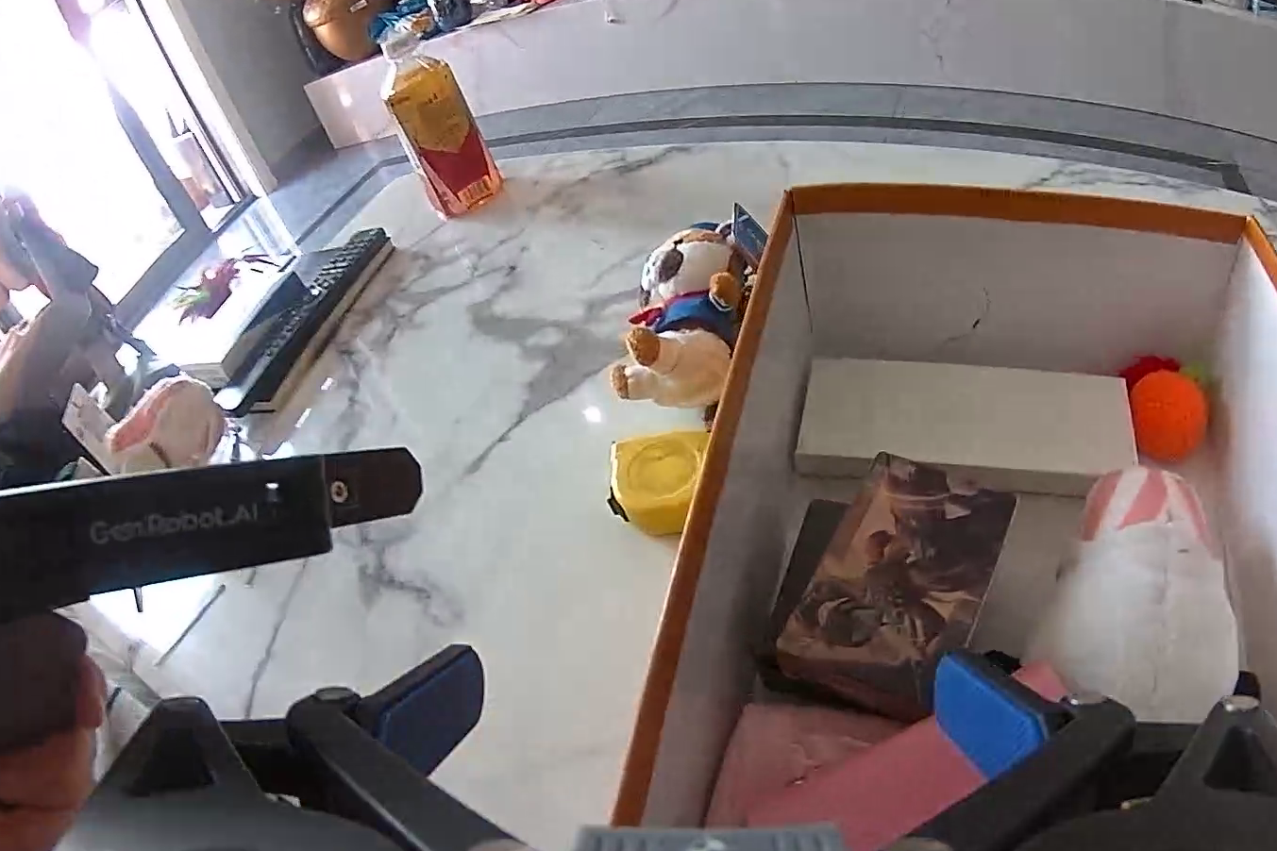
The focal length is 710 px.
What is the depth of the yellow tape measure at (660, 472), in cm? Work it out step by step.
Actual span ≈ 5.1 cm
Edges: (660, 432), (660, 537)
Apparent span = 537 - 432 = 105 px
Depth = focal length · actual span / apparent span = 710 · 5.1 / 105 = 34.5 cm
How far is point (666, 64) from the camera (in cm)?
158.8
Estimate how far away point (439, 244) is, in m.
0.561
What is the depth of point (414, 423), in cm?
42.0
